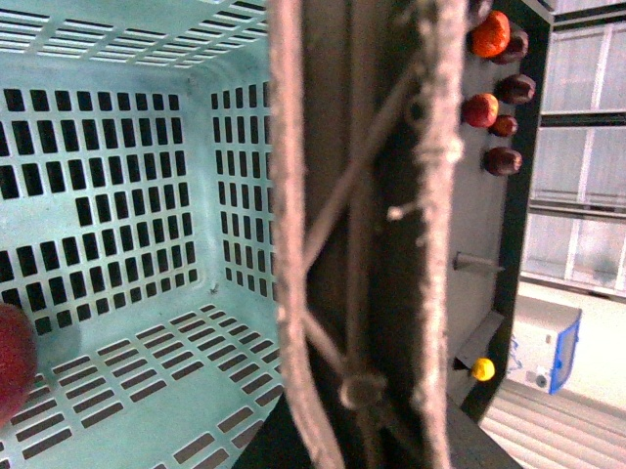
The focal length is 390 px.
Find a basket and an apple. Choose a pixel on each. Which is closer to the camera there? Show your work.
Basket: at (138, 261), depth ≈ 32.0 cm
Apple: at (18, 349), depth ≈ 23.5 cm
Depths: 23.5 < 32.0
Closer: apple
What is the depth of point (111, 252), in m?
0.303
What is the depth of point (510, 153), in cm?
100.5
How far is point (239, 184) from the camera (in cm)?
31.2
